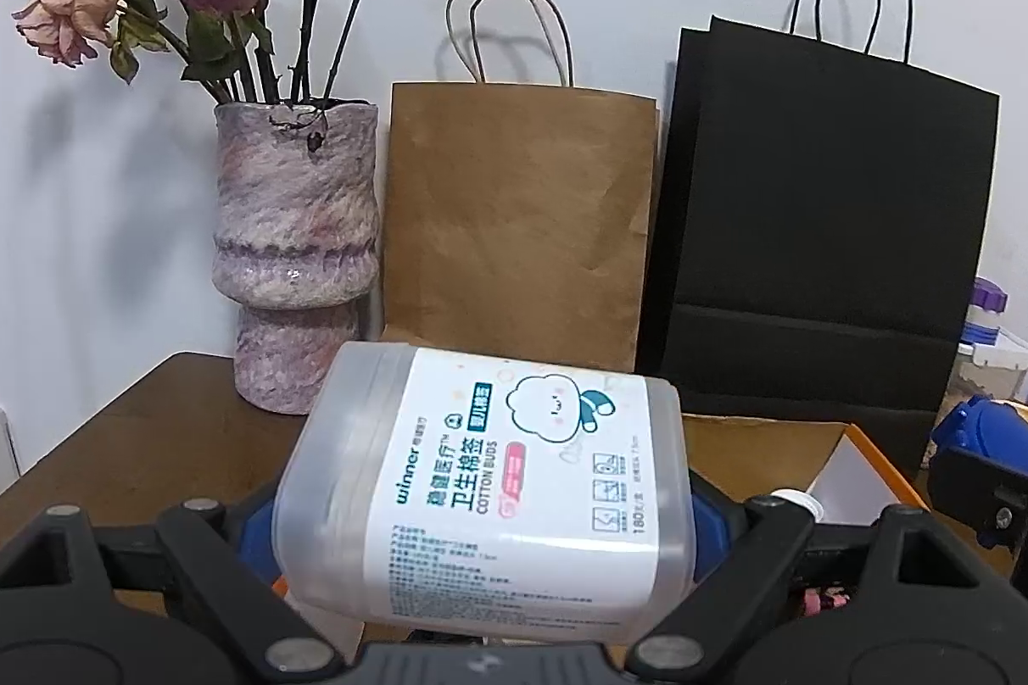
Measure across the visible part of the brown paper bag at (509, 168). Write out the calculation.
True size ~ 20.4 cm
Edges: (389, 157), (650, 181)
Apparent size = sqrt((650 - 389)**2 + (181 - 157)**2) = 262 px
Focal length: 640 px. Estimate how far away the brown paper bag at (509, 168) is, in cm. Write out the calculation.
Depth = focal length * true size / apparent size = 640 * 20.4 / 262 = 49.8 cm
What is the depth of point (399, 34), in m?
0.494
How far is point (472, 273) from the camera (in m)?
0.486
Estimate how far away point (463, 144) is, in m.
0.471
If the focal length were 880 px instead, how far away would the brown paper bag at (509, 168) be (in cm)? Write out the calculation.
Depth = focal length * true size / apparent size = 880 * 20.4 / 262 = 68.5 cm
